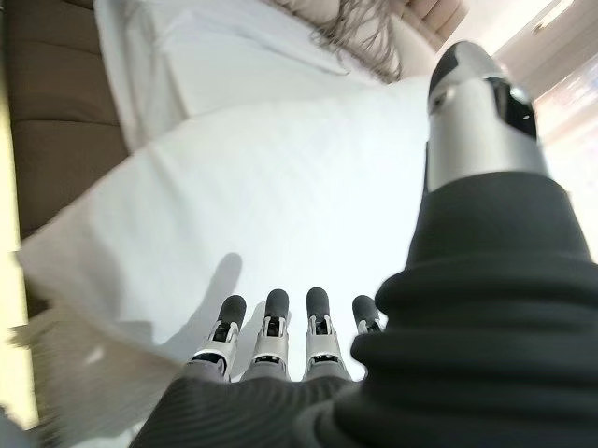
[request] If I drew a straight line from the spot at pixel x=289, y=157 to the spot at pixel x=291, y=176, how long would it be?
a) 1.2 in b) 2.0 in
[reply] a
[request] How far away from the viewer does the spot at pixel x=289, y=157 sit?
a) 38.8 in b) 22.3 in c) 7.3 in d) 12.8 in
[reply] d
[request] I want to know how far the spot at pixel x=291, y=176 is from the camera.
a) 39.5 in b) 12.2 in c) 18.0 in d) 26.7 in
[reply] b
[request] Estimate the true distance between the spot at pixel x=249, y=163 and the spot at pixel x=305, y=188.
a) 1.8 in b) 2.5 in
[reply] b
[request] Does the spot at pixel x=132, y=360 fall at a range of less than 20 in from the camera?
a) No b) Yes
[reply] b
[request] Estimate the real-world distance between the spot at pixel x=59, y=380 and the spot at pixel x=132, y=360.
a) 7.8 in b) 36.9 in c) 17.0 in d) 3.6 in
[reply] d
